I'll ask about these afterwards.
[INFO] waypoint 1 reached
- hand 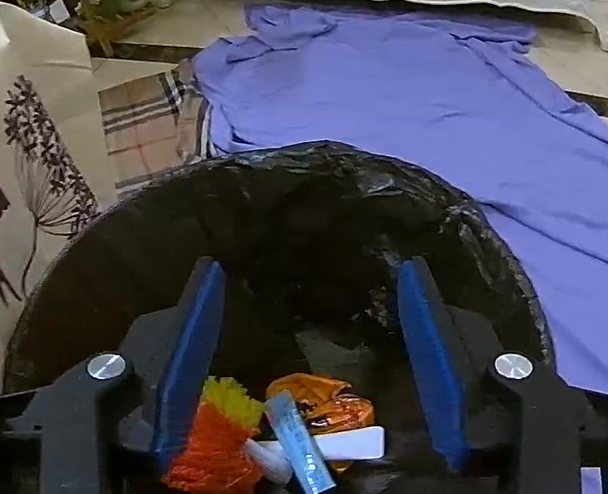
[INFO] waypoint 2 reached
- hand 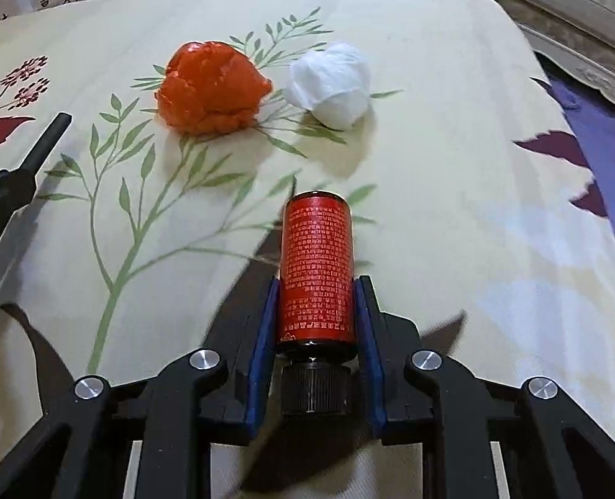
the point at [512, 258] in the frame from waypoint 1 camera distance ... 10 inches
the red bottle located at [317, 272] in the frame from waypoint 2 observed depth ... 4 inches
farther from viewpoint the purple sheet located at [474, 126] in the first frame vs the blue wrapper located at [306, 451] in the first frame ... The purple sheet
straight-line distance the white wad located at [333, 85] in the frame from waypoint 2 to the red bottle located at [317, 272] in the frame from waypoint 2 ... 4 inches
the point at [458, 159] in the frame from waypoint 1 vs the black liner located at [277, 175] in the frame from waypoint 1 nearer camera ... The black liner located at [277, 175] in the frame from waypoint 1
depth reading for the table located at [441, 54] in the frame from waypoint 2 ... 9 inches
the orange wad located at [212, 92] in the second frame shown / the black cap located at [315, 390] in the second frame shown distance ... 5 inches
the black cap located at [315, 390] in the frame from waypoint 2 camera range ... 4 inches
